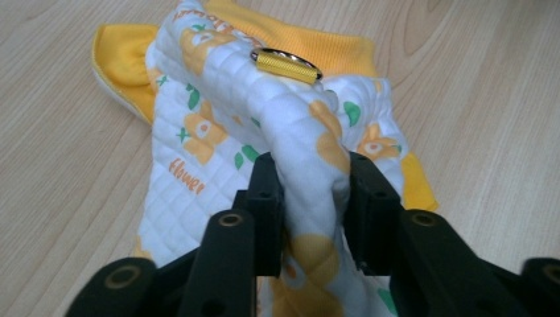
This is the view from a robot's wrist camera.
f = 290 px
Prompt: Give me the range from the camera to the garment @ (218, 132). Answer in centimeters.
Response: 13.6 cm

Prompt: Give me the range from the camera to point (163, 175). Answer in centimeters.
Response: 14.4 cm

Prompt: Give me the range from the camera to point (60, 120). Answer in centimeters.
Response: 16.9 cm

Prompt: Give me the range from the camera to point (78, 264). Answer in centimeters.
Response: 15.3 cm

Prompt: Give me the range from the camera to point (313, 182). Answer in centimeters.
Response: 8.2 cm

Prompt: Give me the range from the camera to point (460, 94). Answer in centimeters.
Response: 18.3 cm

